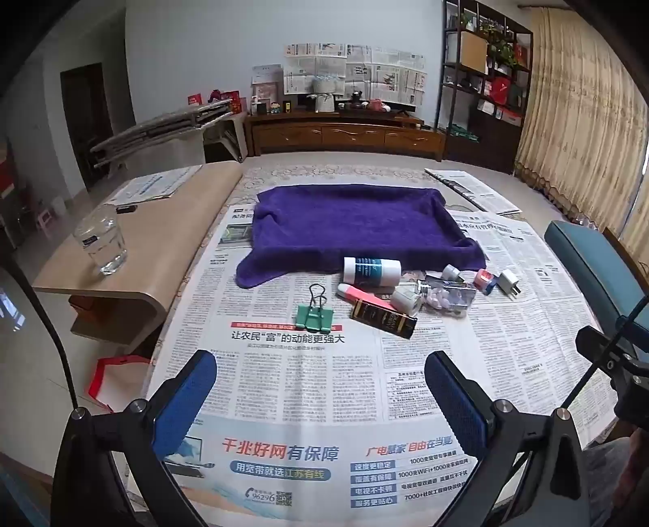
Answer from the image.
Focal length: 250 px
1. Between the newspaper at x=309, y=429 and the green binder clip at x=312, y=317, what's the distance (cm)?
approx 12.8 cm
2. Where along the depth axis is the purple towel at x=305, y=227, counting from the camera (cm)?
About 42.5 cm.
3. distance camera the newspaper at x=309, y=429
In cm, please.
About 20.8 cm.
